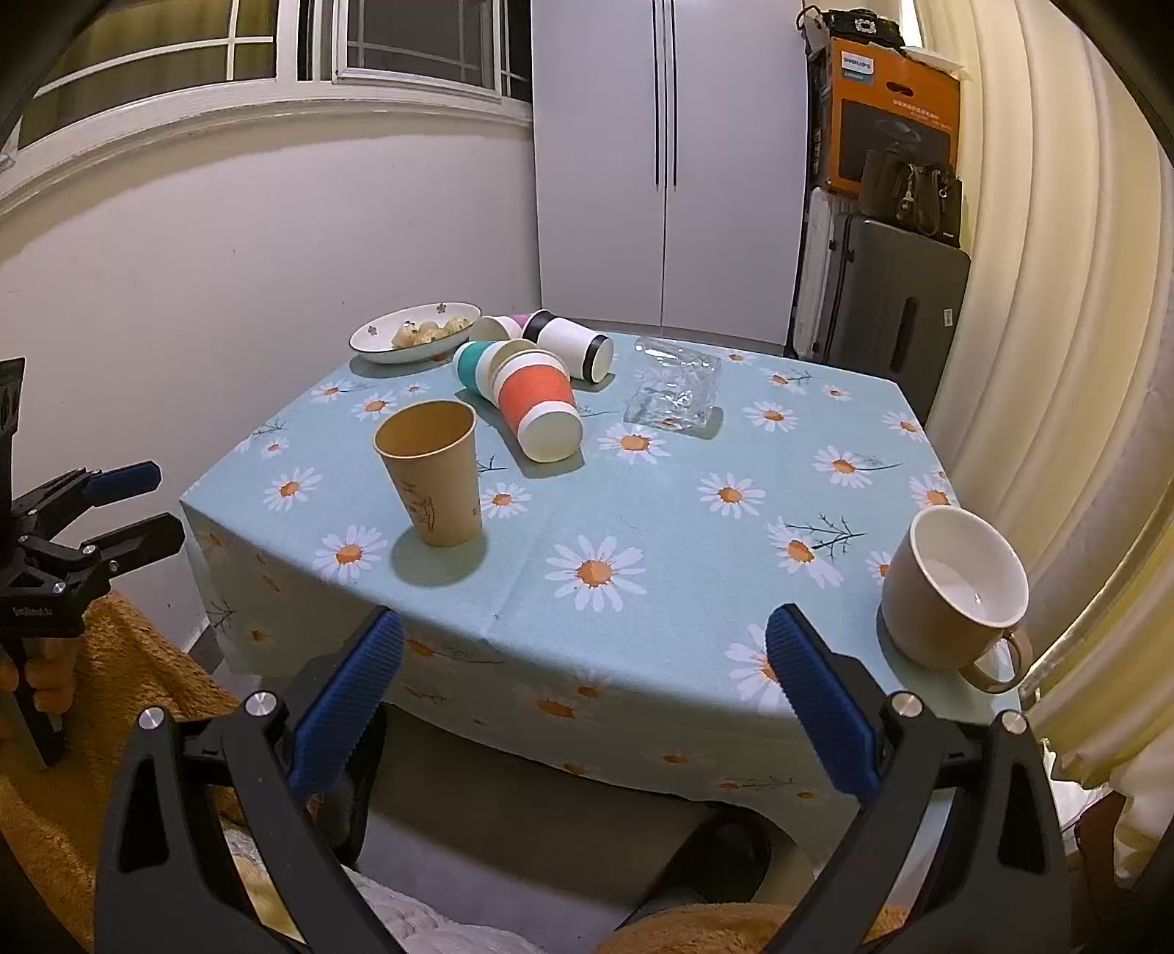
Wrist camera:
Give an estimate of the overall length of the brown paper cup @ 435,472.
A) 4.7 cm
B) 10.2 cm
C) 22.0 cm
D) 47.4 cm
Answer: B)
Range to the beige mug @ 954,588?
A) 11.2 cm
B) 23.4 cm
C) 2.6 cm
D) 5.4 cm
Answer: B)
